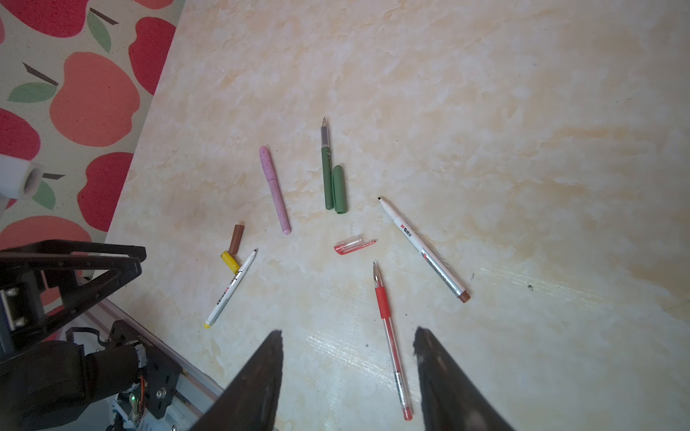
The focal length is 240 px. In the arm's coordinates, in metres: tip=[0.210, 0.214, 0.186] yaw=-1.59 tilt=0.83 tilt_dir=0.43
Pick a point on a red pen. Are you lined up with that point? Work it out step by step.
Red pen: pixel (382, 297)
Spot straight below the gripper: (418, 298)
Error right in the image ~ -0.036 m
Error up in the image ~ 0.001 m
Image right, in the arm's axes = (cos(yaw), sin(yaw)) = (cos(-1.59), sin(-1.59)) = (-0.019, -1.000)
Image up, in the arm's axes = (-sin(yaw), cos(yaw)) = (1.000, -0.019)
Move = error right * image right + error up * image up = -0.036 * (-0.019, -1.000) + 0.001 * (1.000, -0.019) = (0.002, 0.036) m
Goal = tip + move = (0.210, 0.214) + (0.002, 0.036) = (0.212, 0.250) m
Length of the move = sqrt(0.002**2 + 0.036**2) = 0.036 m
Lined up (within 0.02 m)? 0.036 >= 0.02, so no
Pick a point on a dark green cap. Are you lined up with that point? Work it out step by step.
Dark green cap: pixel (339, 177)
Spot straight below the gripper: (418, 298)
Error right in the image ~ -0.085 m
Error up in the image ~ 0.134 m
Image right, in the arm's axes = (cos(yaw), sin(yaw)) = (cos(-1.59), sin(-1.59)) = (-0.019, -1.000)
Image up, in the arm's axes = (-sin(yaw), cos(yaw)) = (1.000, -0.019)
Move = error right * image right + error up * image up = -0.085 * (-0.019, -1.000) + 0.134 * (1.000, -0.019) = (0.136, 0.082) m
Goal = tip + move = (0.210, 0.214) + (0.136, 0.082) = (0.346, 0.296) m
Length of the move = sqrt(0.136**2 + 0.082**2) = 0.159 m
Lined up (within 0.02 m)? 0.159 >= 0.02, so no
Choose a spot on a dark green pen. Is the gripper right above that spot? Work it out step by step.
Dark green pen: pixel (324, 129)
Spot straight below the gripper: (418, 298)
Error right in the image ~ -0.108 m
Error up in the image ~ 0.204 m
Image right, in the arm's axes = (cos(yaw), sin(yaw)) = (cos(-1.59), sin(-1.59)) = (-0.019, -1.000)
Image up, in the arm's axes = (-sin(yaw), cos(yaw)) = (1.000, -0.019)
Move = error right * image right + error up * image up = -0.108 * (-0.019, -1.000) + 0.204 * (1.000, -0.019) = (0.206, 0.104) m
Goal = tip + move = (0.210, 0.214) + (0.206, 0.104) = (0.416, 0.318) m
Length of the move = sqrt(0.206**2 + 0.104**2) = 0.231 m
Lined up (within 0.02 m)? 0.231 >= 0.02, so no
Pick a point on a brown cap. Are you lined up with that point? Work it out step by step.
Brown cap: pixel (238, 226)
Spot straight below the gripper: (418, 298)
Error right in the image ~ -0.256 m
Error up in the image ~ 0.089 m
Image right, in the arm's axes = (cos(yaw), sin(yaw)) = (cos(-1.59), sin(-1.59)) = (-0.019, -1.000)
Image up, in the arm's axes = (-sin(yaw), cos(yaw)) = (1.000, -0.019)
Move = error right * image right + error up * image up = -0.256 * (-0.019, -1.000) + 0.089 * (1.000, -0.019) = (0.094, 0.254) m
Goal = tip + move = (0.210, 0.214) + (0.094, 0.254) = (0.304, 0.468) m
Length of the move = sqrt(0.094**2 + 0.254**2) = 0.271 m
Lined up (within 0.02 m)? 0.271 >= 0.02, so no
